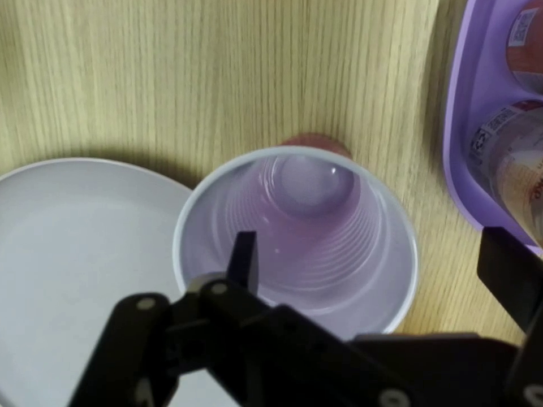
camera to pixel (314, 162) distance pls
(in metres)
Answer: 0.257 m
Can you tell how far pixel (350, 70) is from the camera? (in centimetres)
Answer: 24.3 cm
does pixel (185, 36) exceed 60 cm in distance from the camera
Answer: no
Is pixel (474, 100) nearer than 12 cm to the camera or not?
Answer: no
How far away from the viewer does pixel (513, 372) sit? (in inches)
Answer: 2.9 in
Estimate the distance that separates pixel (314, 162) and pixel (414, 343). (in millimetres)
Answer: 172 mm
